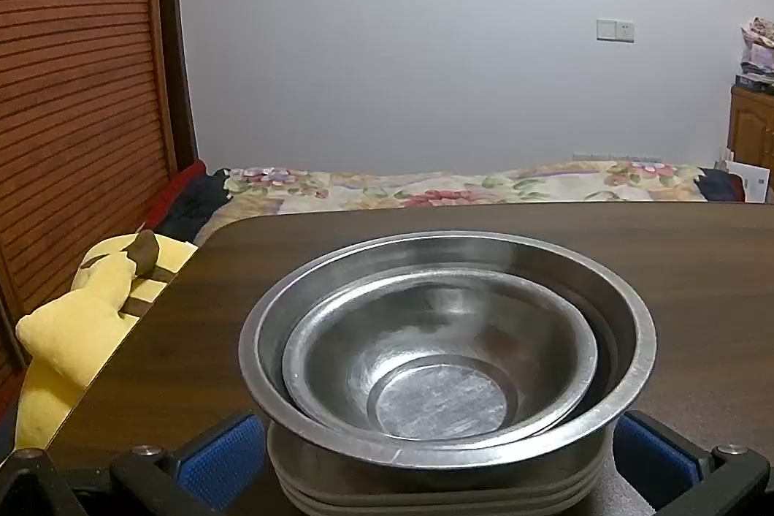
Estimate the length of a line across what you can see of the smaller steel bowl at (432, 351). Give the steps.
Actual size ≈ 13.6 cm
Edges: (286, 347), (597, 359)
Size in pixels = √((597 − 286)² + (359 − 347)²) = 311 px
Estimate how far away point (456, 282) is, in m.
0.275
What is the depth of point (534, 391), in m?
0.243
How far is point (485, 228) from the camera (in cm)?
51.2
